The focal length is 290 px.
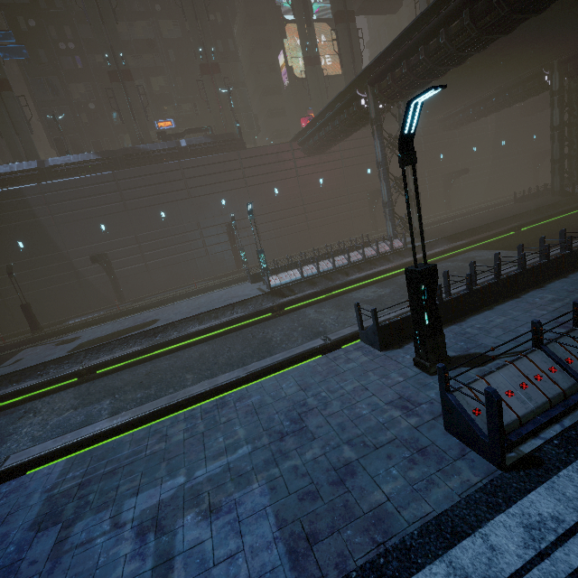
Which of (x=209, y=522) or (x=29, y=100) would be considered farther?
(x=29, y=100)

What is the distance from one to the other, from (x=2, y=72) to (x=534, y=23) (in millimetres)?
42505

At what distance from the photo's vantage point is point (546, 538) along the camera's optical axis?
3.33 meters

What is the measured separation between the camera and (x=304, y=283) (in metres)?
19.0

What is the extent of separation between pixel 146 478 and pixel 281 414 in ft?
9.46

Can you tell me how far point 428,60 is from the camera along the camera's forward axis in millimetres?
15617

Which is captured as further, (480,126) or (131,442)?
(480,126)

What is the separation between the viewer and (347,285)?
1814 centimetres

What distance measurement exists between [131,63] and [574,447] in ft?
164

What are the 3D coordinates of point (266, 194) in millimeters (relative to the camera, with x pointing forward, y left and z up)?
(32031, 2452, 10460)

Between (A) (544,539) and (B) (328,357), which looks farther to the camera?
(B) (328,357)

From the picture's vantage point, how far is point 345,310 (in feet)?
49.5

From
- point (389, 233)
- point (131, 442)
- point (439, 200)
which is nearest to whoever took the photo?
point (131, 442)

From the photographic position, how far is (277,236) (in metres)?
32.9

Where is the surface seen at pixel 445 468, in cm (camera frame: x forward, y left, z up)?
(442, -240, -274)

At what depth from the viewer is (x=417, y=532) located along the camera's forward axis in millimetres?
3688

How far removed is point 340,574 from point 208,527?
2.07 metres

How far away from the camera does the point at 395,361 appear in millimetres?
7504

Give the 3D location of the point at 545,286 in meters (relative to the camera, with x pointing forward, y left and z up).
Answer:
(9.73, -8.62, 0.08)

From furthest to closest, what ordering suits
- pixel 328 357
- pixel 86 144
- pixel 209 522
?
1. pixel 86 144
2. pixel 328 357
3. pixel 209 522

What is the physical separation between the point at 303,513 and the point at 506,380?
4.02 m

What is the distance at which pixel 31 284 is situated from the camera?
2609 cm

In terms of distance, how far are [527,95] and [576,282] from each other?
30674 millimetres
